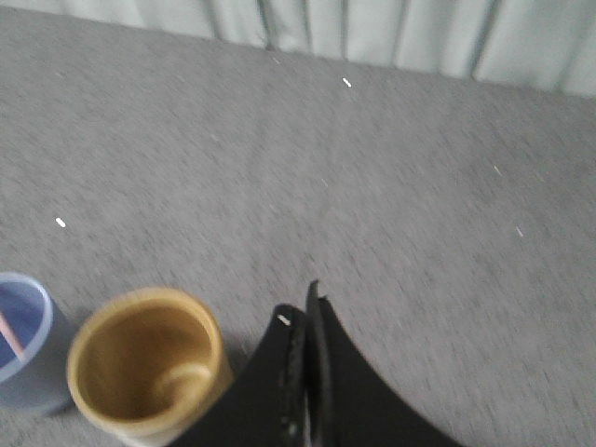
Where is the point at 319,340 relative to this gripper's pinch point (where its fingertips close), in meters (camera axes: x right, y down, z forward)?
(0.002, -0.006, -0.025)

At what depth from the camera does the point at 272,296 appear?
41.7 centimetres

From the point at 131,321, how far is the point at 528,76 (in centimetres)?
56.7

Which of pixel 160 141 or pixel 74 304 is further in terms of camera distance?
pixel 160 141

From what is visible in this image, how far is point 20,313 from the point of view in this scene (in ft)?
1.083

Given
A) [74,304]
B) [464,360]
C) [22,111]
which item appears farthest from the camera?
[22,111]

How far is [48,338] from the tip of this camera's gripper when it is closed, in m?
0.236

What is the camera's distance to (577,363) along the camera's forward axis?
382 millimetres

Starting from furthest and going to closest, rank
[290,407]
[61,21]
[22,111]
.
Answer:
[61,21] > [22,111] > [290,407]

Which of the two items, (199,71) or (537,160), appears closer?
(537,160)

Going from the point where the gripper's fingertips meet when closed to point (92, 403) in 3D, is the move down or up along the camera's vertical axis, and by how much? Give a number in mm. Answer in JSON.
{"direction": "down", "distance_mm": 68}

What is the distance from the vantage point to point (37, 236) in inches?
18.08

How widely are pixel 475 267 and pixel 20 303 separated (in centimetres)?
37.9

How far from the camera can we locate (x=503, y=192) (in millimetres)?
494

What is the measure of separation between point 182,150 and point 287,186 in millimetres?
134

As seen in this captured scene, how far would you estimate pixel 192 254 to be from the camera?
1.458ft

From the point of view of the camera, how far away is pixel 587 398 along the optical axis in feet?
1.196

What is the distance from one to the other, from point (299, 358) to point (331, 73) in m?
0.579

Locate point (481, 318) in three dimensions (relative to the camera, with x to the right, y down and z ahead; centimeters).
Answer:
(16.4, 9.3, 40.5)

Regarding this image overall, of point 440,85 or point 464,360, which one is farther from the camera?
point 440,85

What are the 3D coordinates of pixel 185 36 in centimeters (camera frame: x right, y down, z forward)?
(-16.0, -25.8, 67.7)

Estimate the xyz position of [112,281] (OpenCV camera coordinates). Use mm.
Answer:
(-169, 64, 427)

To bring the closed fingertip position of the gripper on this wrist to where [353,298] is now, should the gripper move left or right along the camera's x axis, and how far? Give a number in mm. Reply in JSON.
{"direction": "right", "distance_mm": 50}

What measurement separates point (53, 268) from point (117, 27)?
1.372 ft

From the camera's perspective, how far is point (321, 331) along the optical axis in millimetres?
96

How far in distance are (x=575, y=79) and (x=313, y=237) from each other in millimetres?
410

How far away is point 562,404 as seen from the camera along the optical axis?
0.362 m
